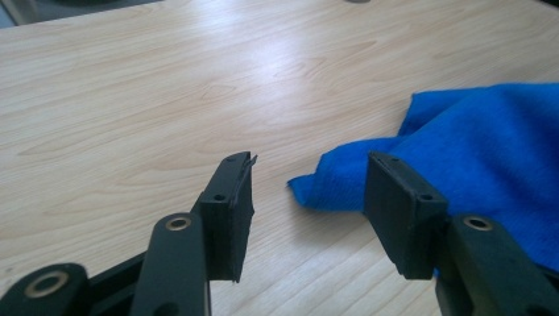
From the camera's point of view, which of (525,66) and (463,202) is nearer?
(463,202)

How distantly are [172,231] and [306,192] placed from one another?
116 millimetres

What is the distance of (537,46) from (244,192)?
1.375 feet

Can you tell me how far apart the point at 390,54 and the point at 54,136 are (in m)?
0.305

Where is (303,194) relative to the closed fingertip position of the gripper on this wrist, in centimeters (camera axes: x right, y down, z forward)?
(0.5, 1.5, 6.2)

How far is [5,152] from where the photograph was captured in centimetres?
18.8

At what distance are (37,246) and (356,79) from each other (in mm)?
260

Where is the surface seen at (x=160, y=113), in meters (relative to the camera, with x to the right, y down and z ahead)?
(-0.092, -0.034, 0.220)

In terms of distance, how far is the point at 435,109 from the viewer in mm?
215

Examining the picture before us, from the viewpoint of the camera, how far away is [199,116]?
0.725ft

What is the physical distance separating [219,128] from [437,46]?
0.861 ft

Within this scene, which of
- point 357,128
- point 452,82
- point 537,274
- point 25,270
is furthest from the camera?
point 452,82

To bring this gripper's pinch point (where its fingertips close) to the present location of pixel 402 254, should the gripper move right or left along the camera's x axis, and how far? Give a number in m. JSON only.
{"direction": "right", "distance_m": 0.023}

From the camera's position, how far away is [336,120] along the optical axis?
22.9 cm

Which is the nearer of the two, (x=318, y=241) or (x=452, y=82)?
(x=318, y=241)

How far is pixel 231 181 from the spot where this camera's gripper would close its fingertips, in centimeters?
3.8

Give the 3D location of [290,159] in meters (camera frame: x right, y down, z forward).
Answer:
(0.007, 0.001, 0.201)

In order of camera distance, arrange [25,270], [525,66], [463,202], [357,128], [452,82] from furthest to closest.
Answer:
[525,66]
[452,82]
[357,128]
[463,202]
[25,270]

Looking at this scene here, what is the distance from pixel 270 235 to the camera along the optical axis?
0.165 metres

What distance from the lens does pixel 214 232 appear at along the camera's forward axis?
7.4 centimetres

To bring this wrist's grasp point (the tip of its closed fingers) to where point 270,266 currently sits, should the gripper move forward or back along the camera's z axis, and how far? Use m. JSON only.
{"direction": "forward", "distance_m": 0.040}

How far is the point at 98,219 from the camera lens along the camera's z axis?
6.44 inches

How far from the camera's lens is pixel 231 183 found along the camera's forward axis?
8.2 cm

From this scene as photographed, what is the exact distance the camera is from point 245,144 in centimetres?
20.7

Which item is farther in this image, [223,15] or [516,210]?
[223,15]

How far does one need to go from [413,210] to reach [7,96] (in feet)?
0.958

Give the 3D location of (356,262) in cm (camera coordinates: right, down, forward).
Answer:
(4.3, 5.8, 15.8)
